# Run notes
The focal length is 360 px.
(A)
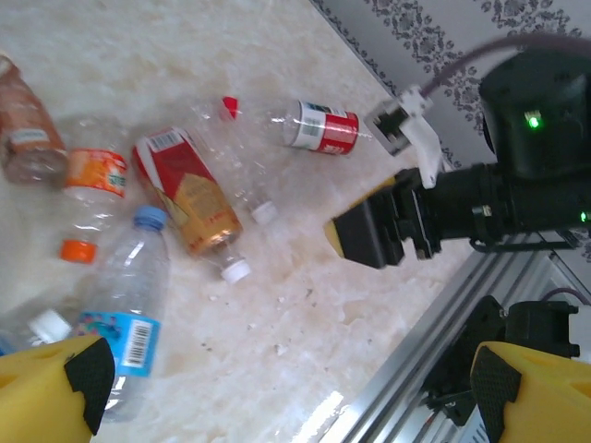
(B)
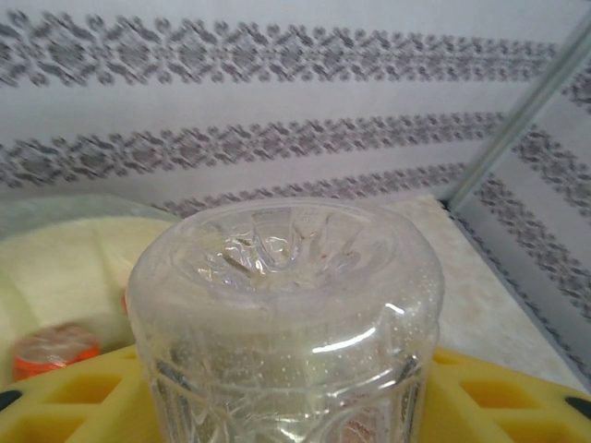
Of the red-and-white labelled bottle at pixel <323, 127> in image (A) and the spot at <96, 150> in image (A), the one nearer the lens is the spot at <96, 150> in image (A).
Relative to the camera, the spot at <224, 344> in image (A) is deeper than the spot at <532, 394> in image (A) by thirty-two centimetres.
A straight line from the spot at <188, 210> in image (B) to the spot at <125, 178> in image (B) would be twelve centimetres long.
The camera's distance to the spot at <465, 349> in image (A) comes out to fifty centimetres.
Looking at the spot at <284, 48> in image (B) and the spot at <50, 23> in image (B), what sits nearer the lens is the spot at <50, 23> in image (B).
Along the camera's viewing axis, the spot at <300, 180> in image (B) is sixty-four centimetres out.
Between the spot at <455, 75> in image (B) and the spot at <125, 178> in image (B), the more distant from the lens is the spot at <455, 75> in image (B).
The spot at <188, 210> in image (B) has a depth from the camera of fifty-nine centimetres.
